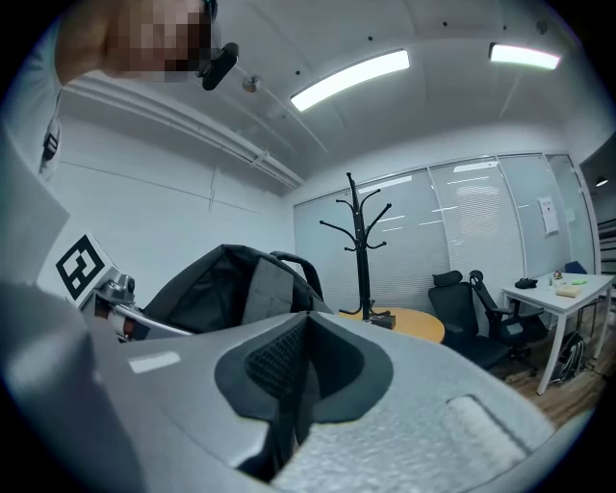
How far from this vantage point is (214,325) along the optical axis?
0.149 m

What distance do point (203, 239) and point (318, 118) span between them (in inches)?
90.81

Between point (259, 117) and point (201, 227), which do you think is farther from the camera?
point (259, 117)

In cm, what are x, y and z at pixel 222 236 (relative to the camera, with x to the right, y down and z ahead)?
(-105.8, -8.6, 164.2)

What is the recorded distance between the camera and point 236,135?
1.302 m

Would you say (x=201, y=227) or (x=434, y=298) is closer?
(x=434, y=298)

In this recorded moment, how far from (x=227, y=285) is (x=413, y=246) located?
1866mm

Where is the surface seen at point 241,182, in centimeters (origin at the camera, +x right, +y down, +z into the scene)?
(-100.5, -90.8, 196.1)

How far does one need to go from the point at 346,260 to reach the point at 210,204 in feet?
6.238

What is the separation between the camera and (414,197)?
1.500 m

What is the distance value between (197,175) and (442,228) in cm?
297.4

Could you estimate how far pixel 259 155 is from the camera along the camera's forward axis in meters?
1.608

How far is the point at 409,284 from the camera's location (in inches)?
57.68

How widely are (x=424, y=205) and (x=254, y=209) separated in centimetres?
229.9

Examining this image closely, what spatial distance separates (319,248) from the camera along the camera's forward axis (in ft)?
7.139

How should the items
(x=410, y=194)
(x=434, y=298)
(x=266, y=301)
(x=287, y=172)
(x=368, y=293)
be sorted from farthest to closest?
(x=287, y=172) → (x=410, y=194) → (x=434, y=298) → (x=368, y=293) → (x=266, y=301)

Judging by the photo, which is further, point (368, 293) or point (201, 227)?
point (201, 227)

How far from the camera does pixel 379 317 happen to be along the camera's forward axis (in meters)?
1.009

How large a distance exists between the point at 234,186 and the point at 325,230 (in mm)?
1477

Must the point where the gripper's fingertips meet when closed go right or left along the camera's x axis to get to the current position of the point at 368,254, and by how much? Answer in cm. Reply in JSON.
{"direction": "right", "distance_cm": 76.4}

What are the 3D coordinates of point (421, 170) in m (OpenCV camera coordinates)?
(1.415, -0.913, 1.448)

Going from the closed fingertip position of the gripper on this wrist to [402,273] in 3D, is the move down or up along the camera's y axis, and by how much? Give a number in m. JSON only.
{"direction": "down", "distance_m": 0.308}

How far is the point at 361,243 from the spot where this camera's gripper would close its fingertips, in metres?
0.633

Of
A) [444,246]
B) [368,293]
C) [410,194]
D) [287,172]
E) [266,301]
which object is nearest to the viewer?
[266,301]

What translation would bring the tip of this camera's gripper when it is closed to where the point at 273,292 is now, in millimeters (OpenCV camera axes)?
(-44, 19, 98)

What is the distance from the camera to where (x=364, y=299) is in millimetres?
639

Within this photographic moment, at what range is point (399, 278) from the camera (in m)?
1.534
